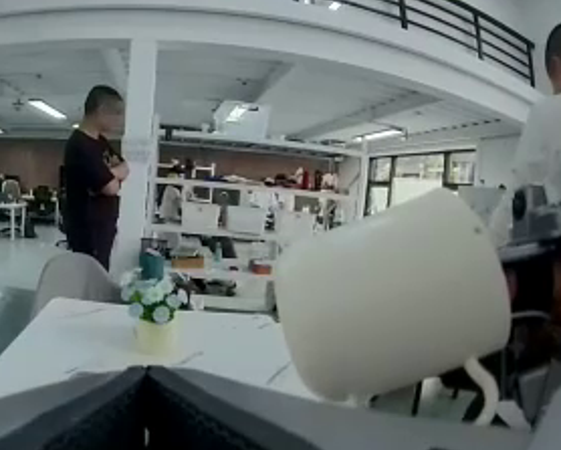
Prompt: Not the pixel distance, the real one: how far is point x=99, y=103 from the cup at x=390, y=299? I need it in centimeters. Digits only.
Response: 188.9

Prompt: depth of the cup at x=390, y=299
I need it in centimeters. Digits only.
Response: 13.8

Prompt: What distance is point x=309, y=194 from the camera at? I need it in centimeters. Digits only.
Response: 283.9

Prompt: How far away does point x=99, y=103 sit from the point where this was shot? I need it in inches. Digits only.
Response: 59.1

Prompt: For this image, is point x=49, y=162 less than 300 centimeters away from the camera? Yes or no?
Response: no

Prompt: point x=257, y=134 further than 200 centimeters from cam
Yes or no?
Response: yes

